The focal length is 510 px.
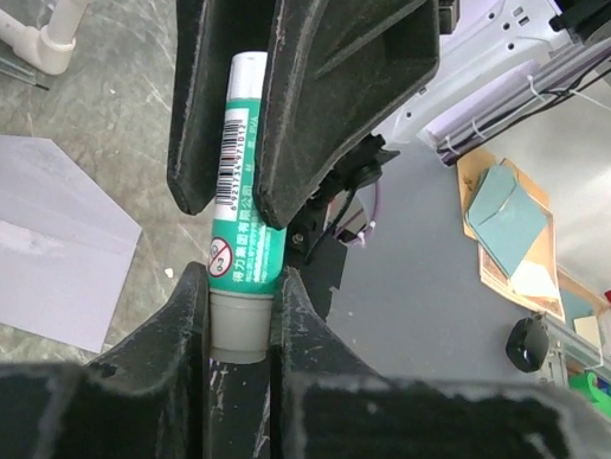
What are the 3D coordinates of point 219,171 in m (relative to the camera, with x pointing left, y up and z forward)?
(0.022, 0.015, 0.127)

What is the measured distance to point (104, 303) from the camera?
0.45 metres

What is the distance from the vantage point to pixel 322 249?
0.64 meters

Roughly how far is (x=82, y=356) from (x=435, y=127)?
2.325 ft

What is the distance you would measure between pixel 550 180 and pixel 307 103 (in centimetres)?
118.8

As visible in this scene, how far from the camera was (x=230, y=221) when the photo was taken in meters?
0.12

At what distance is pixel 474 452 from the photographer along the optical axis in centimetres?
3.2

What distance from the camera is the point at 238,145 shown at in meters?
0.12

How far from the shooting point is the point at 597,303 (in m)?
1.50

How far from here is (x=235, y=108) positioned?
0.411 feet

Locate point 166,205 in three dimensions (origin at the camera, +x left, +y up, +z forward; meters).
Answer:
(0.148, 0.025, 0.535)

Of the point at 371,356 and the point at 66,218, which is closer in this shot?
the point at 66,218

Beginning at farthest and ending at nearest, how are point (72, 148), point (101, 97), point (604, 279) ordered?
point (604, 279) > point (101, 97) > point (72, 148)

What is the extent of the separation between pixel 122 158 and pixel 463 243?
21.65 inches

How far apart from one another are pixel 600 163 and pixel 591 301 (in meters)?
0.53

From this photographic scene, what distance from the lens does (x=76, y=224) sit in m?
0.46

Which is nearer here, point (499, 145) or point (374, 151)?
point (374, 151)

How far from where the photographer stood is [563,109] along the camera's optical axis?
1.01m

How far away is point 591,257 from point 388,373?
3.351 ft

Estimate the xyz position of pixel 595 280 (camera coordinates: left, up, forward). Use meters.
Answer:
(-0.802, -0.140, 1.471)

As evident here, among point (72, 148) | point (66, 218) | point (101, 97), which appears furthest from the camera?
point (101, 97)

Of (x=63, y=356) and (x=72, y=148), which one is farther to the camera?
(x=72, y=148)

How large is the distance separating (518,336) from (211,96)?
0.76 metres
